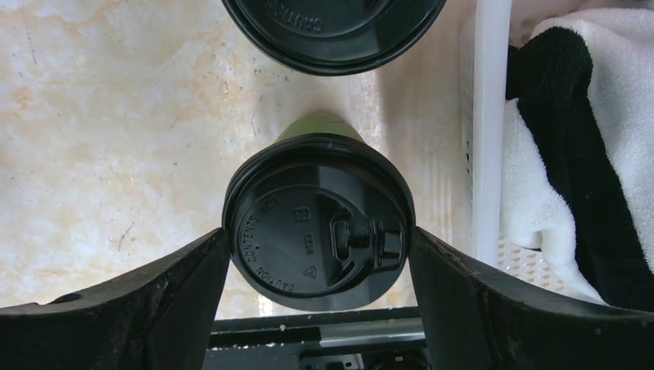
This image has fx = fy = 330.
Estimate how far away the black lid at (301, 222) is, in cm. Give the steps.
Physical size ~ 8.0 cm
Opposite edges: (223, 222), (413, 222)
Apparent size = 413 - 223 = 190 px
Distance from the camera = focal length * physical size / apparent size = 330 * 8.0 / 190 = 13.9 cm
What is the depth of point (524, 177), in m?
0.158
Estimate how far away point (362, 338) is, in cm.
33.6
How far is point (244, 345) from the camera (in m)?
0.328
